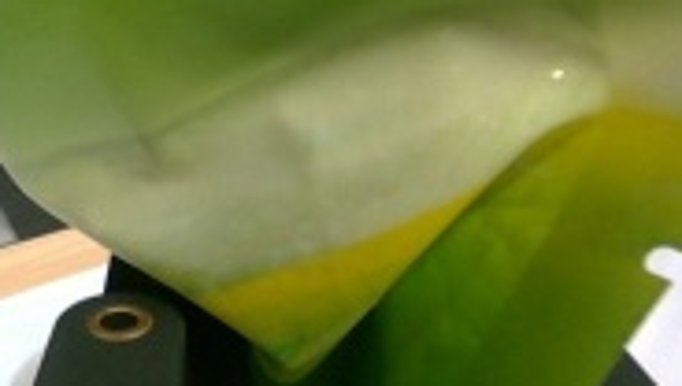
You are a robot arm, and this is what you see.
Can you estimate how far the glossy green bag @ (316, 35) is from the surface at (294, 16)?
0.1 inches
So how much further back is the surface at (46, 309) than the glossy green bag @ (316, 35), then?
11.4 inches
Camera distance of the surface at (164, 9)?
2.6 inches
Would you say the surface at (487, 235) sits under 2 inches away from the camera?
nope
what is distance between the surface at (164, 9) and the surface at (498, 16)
1.1 inches
